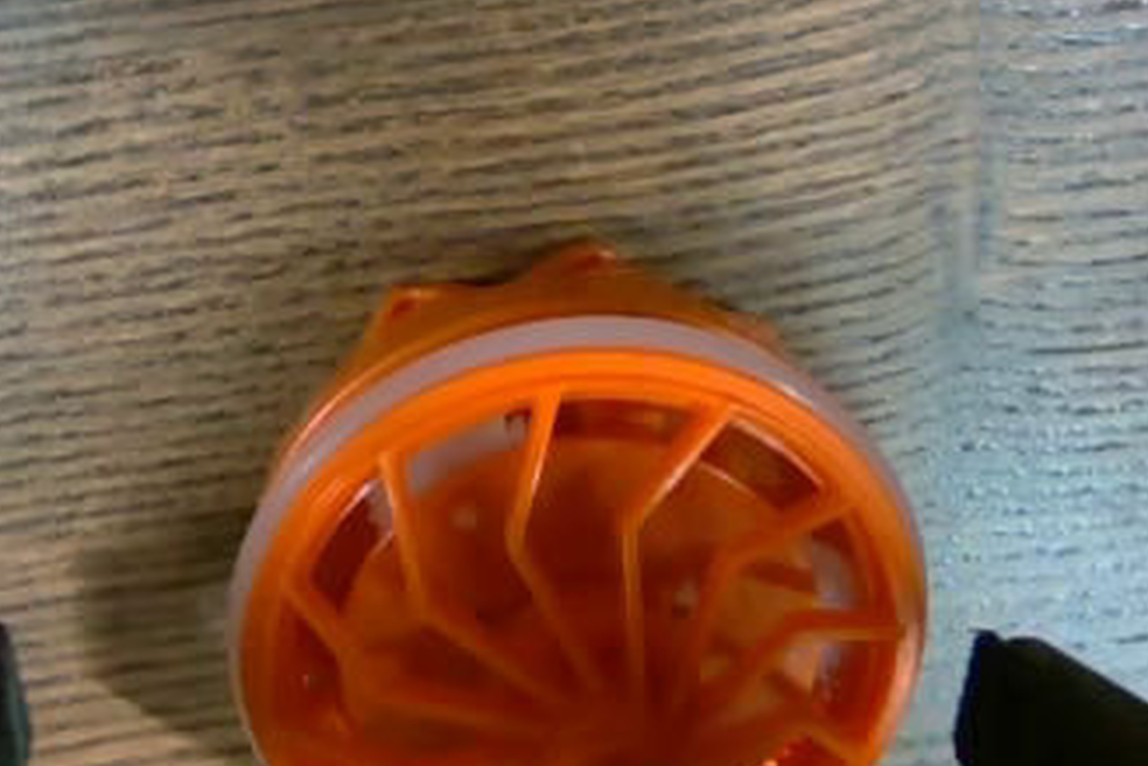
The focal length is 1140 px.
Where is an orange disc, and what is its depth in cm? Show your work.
Pixel: (582, 589)
Edges: (278, 459), (879, 752)
Size in the image = √((879 − 278)² + (752 − 459)²) = 669 px
Actual size ≈ 5.0 cm
Depth = focal length × actual size / size in the image = 1140 × 5.0 / 669 = 8.5 cm
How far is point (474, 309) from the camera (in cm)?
8.7
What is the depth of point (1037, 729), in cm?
8.3
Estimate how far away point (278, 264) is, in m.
0.097
